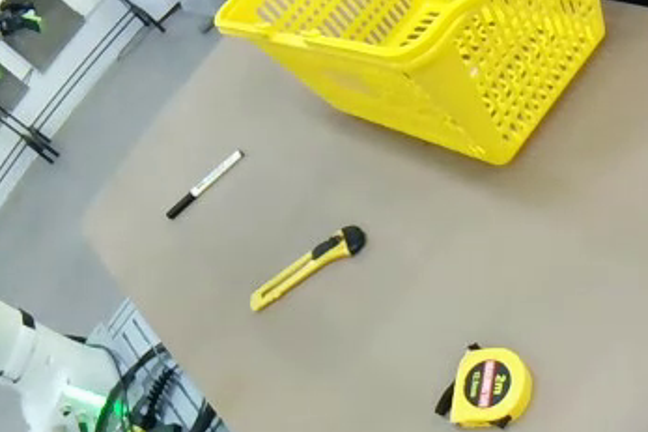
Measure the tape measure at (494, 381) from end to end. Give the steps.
Physical span ≈ 6.6 cm
Edges: (470, 427), (511, 350)
Span in pixels = √((511 − 470)² + (427 − 350)²) = 87 px
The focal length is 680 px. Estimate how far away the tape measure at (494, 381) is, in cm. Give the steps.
Depth = focal length × physical span ÷ span in pixels = 680 × 6.6 ÷ 87 = 51.6 cm
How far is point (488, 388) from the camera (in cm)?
49.9
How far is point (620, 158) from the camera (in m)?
0.557
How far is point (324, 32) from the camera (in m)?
0.743
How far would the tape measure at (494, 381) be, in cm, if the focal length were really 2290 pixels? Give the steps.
Depth = focal length × physical span ÷ span in pixels = 2290 × 6.6 ÷ 87 = 173.7 cm
